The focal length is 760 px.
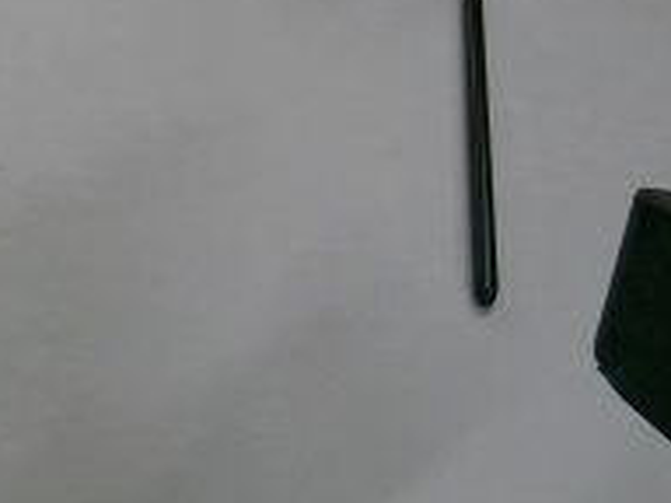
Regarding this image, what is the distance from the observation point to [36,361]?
0.16 meters

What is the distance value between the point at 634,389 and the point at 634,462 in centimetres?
9.3

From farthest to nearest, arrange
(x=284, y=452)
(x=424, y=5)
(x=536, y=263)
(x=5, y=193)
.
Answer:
(x=424, y=5) > (x=536, y=263) > (x=5, y=193) > (x=284, y=452)

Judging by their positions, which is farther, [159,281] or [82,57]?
[82,57]

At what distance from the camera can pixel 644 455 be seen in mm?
179

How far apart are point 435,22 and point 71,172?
12.3 cm

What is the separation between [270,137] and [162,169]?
3.2cm

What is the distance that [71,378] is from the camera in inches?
6.25

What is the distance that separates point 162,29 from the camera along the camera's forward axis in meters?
0.22

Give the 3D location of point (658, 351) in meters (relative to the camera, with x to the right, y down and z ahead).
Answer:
(0.034, 0.011, 0.090)

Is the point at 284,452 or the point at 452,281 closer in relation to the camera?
the point at 284,452

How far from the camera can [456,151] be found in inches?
8.56

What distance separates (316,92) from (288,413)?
3.85 inches

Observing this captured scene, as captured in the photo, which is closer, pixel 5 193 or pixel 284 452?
pixel 284 452

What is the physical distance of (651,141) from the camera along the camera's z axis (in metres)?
0.23

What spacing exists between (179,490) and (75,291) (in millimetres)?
53

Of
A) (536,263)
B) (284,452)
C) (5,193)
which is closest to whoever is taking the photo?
(284,452)

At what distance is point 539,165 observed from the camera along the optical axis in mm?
220

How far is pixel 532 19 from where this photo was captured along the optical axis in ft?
0.83

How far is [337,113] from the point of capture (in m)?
0.22

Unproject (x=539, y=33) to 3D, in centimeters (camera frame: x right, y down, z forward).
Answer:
(6.1, -6.7, 25.1)

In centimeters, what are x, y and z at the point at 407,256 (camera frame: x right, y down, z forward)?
(1.7, 0.1, 19.5)

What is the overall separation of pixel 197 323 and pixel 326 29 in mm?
109
